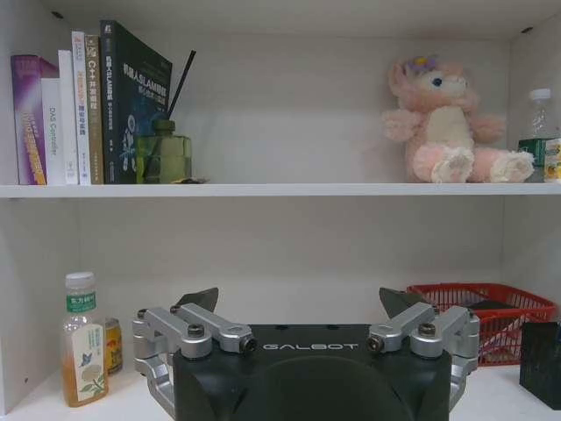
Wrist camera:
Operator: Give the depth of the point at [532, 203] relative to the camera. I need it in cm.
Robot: About 72.6 centimetres.
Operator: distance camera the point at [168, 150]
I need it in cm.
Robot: Looks like 61.6 centimetres.
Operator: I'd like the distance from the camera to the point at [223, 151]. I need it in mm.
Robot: It's roughly 753 millimetres from the lens.
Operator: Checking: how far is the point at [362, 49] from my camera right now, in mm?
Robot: Estimated at 755 millimetres.
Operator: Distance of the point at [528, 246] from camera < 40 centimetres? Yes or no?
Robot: no
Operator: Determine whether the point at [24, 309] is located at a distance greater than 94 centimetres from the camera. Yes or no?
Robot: no
